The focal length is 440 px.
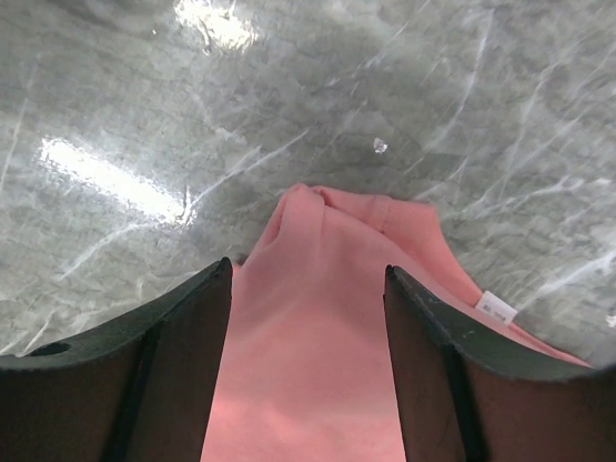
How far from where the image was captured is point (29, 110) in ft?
0.583

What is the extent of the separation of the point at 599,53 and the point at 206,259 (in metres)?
0.206

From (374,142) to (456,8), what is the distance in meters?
0.066

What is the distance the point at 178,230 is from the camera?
0.201m

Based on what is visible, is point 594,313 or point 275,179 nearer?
point 275,179

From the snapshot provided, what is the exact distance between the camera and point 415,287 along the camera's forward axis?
120mm

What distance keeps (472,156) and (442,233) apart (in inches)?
1.59

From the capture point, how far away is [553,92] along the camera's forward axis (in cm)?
19.6

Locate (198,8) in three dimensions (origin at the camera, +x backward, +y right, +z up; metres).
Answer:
(-0.171, -0.043, 0.088)

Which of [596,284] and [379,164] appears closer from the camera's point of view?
[379,164]

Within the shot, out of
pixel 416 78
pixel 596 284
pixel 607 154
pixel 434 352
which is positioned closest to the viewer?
pixel 434 352

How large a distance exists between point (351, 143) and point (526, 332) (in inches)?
5.85

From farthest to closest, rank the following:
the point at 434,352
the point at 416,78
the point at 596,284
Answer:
the point at 596,284
the point at 416,78
the point at 434,352

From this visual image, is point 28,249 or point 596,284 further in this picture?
point 596,284

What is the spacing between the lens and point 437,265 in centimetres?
21.2

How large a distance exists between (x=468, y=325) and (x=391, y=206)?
0.383ft

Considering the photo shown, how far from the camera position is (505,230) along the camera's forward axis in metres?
0.217

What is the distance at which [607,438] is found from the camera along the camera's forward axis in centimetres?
3.7

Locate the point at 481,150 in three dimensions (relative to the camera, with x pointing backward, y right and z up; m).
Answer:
(-0.202, 0.082, 0.038)

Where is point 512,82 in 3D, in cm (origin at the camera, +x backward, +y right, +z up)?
(-19.2, 9.3, 6.8)

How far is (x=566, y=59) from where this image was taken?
0.191 meters

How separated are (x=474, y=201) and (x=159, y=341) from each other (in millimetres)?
170

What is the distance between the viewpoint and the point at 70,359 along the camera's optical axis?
0.069m
